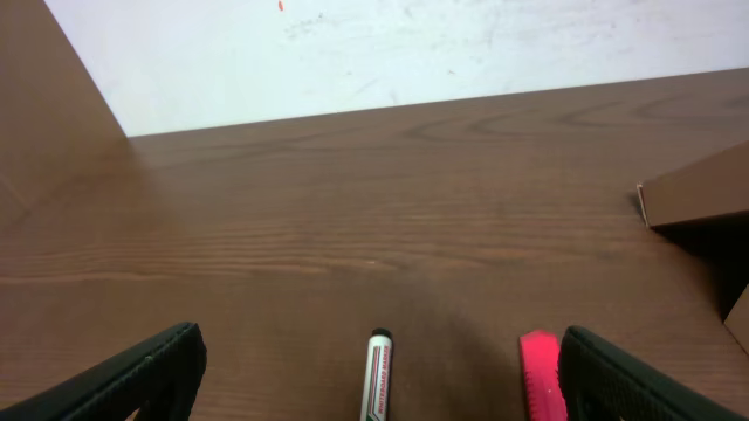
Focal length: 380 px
> What's the fingertip-to-target distance if the target is the white marker? (Unit: cm) Roughly is fine. Spell it out.
Seventeen centimetres
